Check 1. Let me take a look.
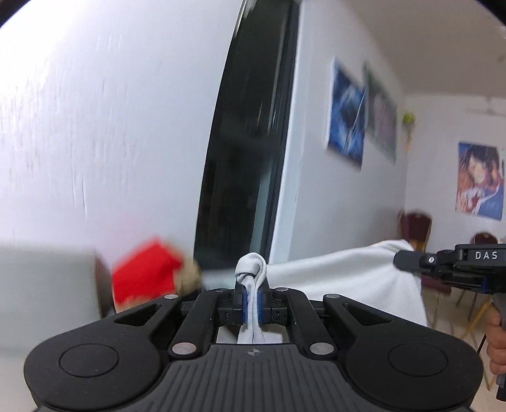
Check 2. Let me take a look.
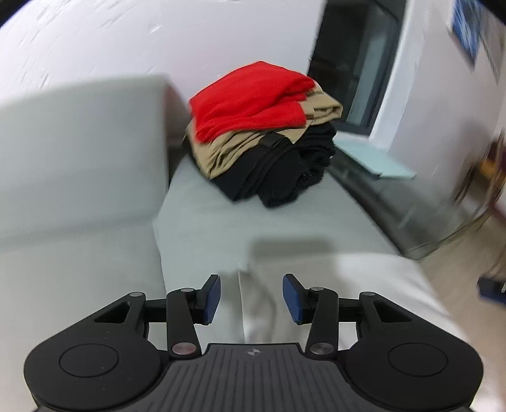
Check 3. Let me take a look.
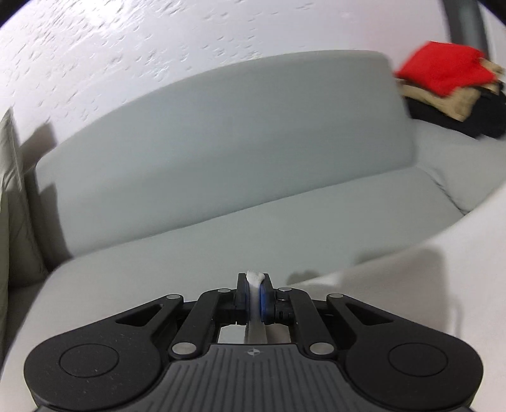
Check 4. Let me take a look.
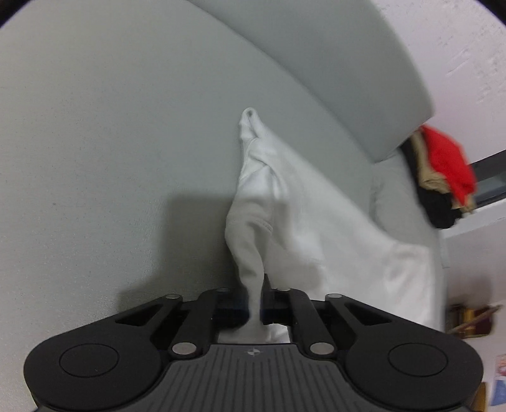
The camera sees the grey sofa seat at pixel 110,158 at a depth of 0.123 m.
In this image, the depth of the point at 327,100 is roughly 0.413 m.
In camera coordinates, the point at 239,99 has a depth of 0.233 m.
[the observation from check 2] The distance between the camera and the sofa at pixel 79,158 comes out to 0.287 m.
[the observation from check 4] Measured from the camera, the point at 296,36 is 0.325 m away.
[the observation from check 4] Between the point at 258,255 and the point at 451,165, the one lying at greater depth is the point at 451,165.
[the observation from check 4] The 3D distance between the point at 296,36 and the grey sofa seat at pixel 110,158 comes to 0.400 m.
